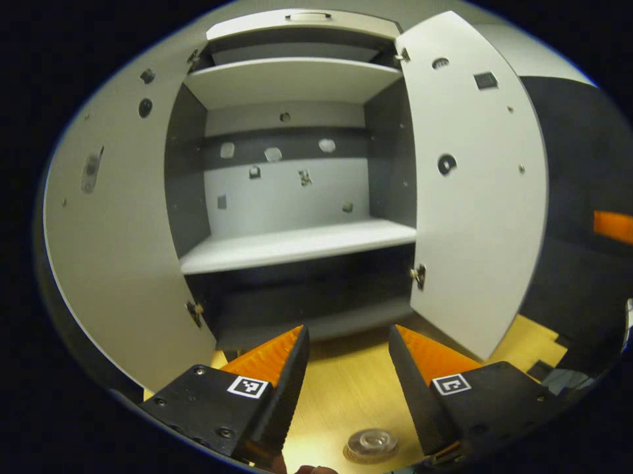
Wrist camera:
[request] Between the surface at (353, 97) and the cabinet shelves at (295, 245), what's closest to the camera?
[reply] the cabinet shelves at (295, 245)
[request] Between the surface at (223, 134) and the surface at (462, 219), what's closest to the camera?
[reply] the surface at (462, 219)
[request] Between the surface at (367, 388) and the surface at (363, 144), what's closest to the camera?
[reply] the surface at (367, 388)
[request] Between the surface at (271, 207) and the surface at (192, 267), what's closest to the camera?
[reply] the surface at (192, 267)
